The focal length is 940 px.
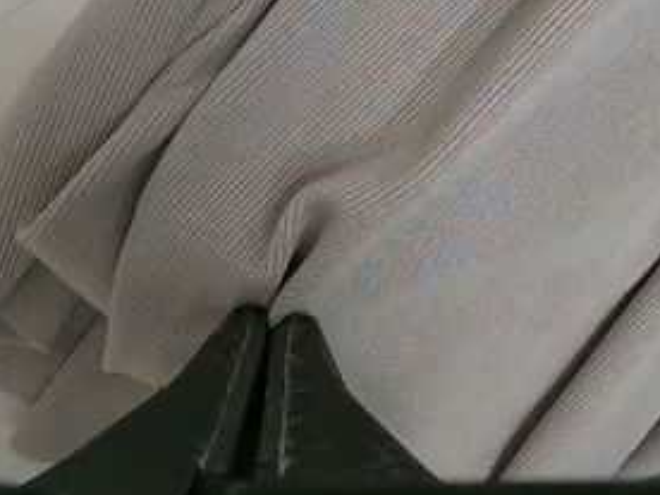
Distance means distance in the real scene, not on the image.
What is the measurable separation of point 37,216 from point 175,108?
29 mm

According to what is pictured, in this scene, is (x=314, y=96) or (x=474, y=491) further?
(x=314, y=96)

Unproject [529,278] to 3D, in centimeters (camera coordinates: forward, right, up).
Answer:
(18.2, 3.8, -0.6)

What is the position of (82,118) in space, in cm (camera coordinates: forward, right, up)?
(14.9, -4.0, 2.1)

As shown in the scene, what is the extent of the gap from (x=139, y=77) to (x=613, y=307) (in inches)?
4.33

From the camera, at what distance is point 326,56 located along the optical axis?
0.495 ft

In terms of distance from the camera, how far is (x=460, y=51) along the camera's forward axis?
15.7cm

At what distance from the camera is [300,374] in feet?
0.371

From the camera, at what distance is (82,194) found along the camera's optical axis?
151mm

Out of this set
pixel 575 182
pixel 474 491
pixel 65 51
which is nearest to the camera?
pixel 474 491

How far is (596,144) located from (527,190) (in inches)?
0.61

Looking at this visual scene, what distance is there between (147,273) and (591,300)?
9.2cm

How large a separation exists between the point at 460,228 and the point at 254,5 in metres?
0.053

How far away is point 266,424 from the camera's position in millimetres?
98

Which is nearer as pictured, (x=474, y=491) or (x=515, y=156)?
(x=474, y=491)

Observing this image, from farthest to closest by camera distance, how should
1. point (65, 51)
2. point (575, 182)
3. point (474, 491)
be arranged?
point (575, 182)
point (65, 51)
point (474, 491)

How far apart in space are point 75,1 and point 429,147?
61 millimetres

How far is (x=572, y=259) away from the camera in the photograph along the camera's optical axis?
0.183 metres

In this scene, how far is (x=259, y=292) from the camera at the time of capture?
0.161 m

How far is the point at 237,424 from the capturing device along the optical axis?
0.097m

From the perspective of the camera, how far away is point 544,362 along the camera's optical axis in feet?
0.658

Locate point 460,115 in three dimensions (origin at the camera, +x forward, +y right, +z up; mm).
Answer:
(157, 22, 22)

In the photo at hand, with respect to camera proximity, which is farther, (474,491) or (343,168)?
(343,168)
